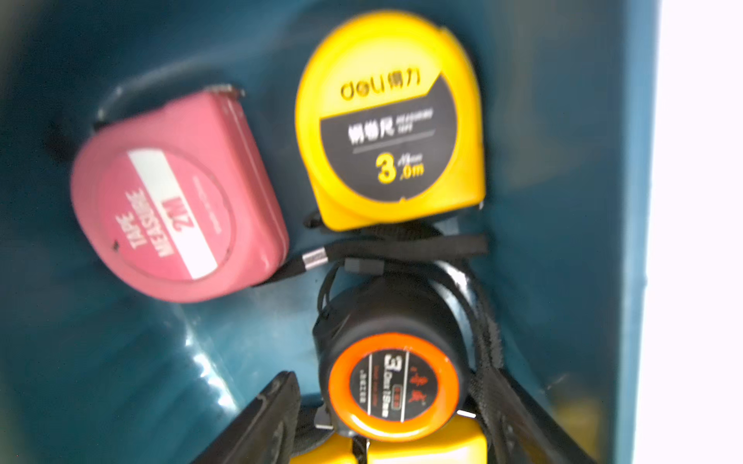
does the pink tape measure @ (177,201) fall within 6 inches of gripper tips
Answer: Yes.
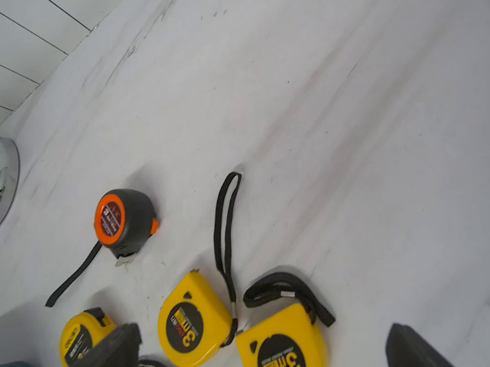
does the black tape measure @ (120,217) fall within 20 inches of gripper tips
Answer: Yes.
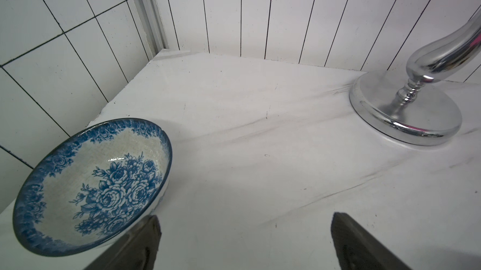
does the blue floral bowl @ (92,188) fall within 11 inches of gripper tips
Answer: Yes.
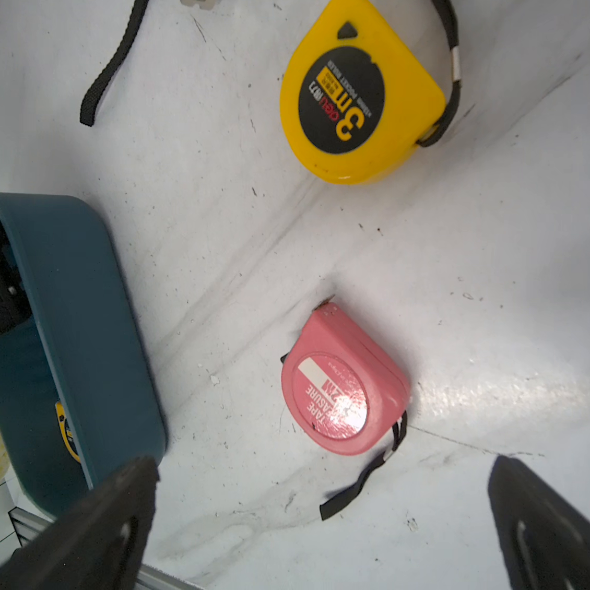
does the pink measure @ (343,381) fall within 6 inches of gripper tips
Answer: Yes.
